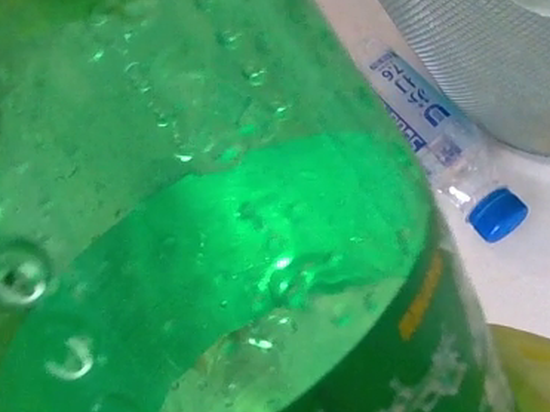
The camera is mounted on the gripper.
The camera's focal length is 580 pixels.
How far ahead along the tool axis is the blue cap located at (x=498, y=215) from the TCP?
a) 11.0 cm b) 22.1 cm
b
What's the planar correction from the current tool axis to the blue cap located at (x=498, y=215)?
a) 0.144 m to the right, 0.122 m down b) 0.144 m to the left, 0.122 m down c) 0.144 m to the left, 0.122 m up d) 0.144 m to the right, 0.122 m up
a
